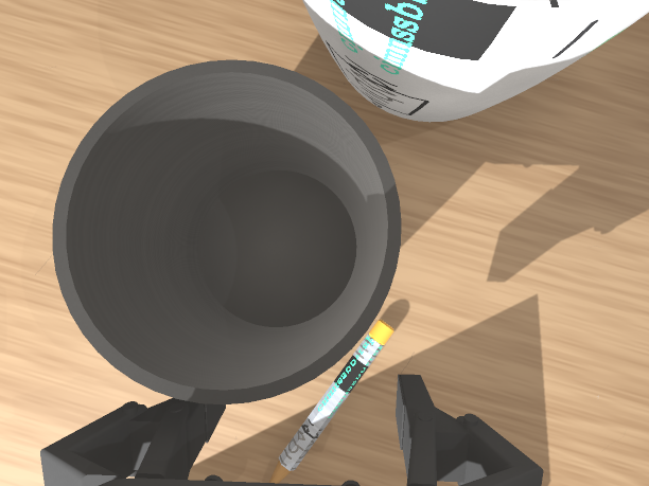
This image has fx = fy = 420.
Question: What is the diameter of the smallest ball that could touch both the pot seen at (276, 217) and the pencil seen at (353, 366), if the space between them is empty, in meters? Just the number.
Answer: 0.018

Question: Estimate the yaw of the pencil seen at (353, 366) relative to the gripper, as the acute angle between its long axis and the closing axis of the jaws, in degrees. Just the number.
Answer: 55

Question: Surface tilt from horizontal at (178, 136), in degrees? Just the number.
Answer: 86

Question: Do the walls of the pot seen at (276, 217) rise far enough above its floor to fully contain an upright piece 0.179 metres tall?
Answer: no

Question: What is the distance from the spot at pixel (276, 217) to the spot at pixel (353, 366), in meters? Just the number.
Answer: 0.085

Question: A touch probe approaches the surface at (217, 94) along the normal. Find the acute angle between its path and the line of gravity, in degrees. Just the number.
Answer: 88

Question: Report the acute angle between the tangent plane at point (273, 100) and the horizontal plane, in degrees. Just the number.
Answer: 87

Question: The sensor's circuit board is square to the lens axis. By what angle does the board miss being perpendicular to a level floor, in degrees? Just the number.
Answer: 84

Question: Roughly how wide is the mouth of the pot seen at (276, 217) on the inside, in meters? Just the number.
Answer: 0.097

